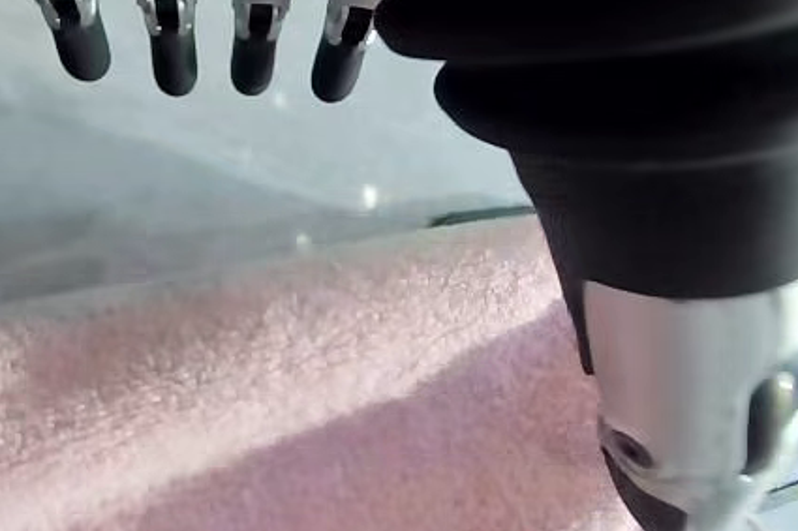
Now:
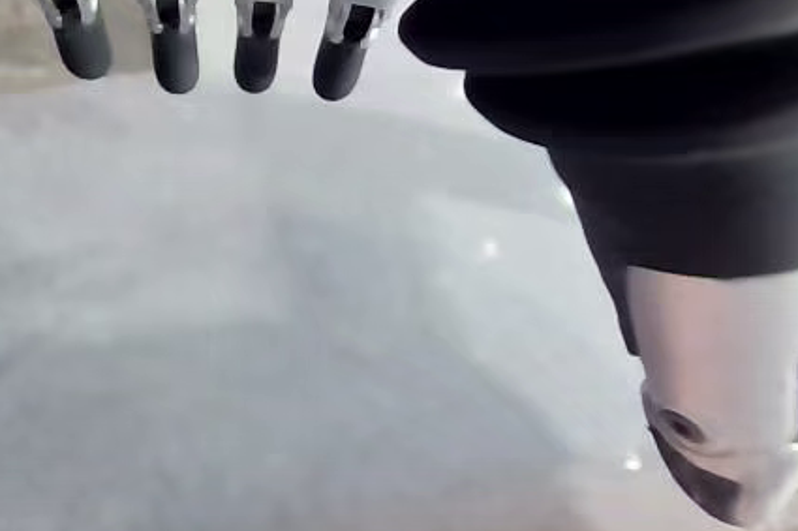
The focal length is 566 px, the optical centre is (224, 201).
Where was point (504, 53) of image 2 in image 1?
on the gripper
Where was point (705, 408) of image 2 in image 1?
on the gripper
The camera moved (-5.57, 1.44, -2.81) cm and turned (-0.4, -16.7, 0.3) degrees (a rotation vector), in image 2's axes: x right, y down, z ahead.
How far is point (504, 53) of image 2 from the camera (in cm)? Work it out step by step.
Same point in image 1: it moves with the camera, so can't triangulate
Depth ≈ 6.2 cm
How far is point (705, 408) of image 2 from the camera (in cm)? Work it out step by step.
Same point in image 1: it moves with the camera, so can't triangulate
Depth ≈ 8.5 cm
